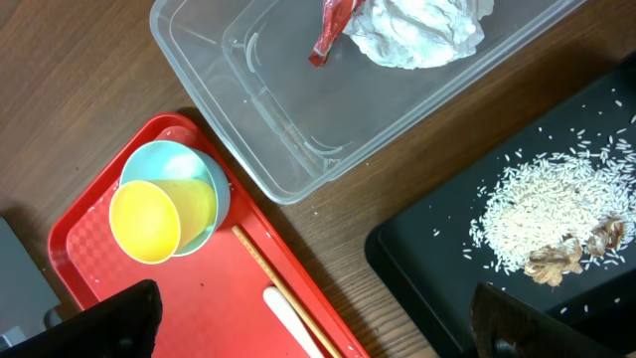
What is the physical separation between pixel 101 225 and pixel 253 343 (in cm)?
24.8

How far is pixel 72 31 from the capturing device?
15.58 inches

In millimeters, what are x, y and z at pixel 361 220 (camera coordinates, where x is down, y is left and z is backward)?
(42, -47, -327)

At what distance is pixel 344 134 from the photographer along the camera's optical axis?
1.045 feet

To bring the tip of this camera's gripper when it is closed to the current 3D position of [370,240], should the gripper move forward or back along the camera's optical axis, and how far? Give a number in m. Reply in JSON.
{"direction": "forward", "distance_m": 0.227}

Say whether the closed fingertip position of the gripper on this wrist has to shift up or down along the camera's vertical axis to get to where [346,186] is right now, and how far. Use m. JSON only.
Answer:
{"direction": "up", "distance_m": 0.027}

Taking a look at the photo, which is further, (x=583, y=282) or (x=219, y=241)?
(x=219, y=241)

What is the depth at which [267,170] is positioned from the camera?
0.24 meters

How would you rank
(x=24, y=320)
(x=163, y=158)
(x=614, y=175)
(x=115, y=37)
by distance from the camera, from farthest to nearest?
1. (x=24, y=320)
2. (x=115, y=37)
3. (x=163, y=158)
4. (x=614, y=175)

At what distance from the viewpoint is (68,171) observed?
42.5 centimetres

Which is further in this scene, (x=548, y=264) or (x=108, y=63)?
(x=108, y=63)

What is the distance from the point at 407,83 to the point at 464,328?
0.796 feet

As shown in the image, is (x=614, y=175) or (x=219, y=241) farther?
(x=219, y=241)

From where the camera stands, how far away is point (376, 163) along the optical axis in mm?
317

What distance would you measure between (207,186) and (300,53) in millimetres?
162

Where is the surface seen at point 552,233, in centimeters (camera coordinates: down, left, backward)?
(4.8, -20.8, -28.0)

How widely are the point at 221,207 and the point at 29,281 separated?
0.35 m

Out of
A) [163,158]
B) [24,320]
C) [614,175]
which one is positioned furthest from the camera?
[24,320]

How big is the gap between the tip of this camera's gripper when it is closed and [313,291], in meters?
0.26

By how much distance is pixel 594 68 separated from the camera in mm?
261

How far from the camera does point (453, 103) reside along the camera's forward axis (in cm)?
29.2

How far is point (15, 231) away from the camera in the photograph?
0.47 m

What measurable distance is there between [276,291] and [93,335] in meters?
0.30

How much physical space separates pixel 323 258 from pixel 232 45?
0.24 m

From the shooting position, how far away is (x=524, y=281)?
291 mm

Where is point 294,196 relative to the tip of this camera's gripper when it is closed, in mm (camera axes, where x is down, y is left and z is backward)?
(-21, 15, -145)

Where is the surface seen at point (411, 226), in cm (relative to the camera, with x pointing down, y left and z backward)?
(4.6, -9.4, -31.3)
